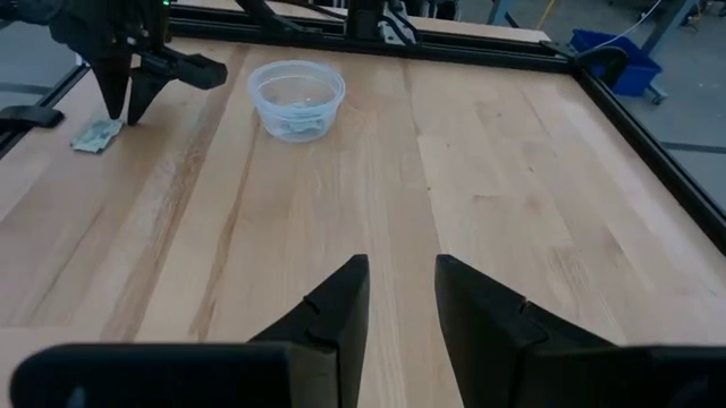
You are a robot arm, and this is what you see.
Query: the depth at point (176, 263)?
Result: 29.4 centimeters
Query: What's the range from the camera to the packet seen at (96, 136)?
Result: 38.1 centimeters
Query: When you look at this photo, can you tell me which of the two, point (506, 266) or point (420, 329), is positioned farther away from the camera that took it?
Result: point (506, 266)
Query: For this image, determine the depth of point (548, 147).
Result: 46.5 centimeters
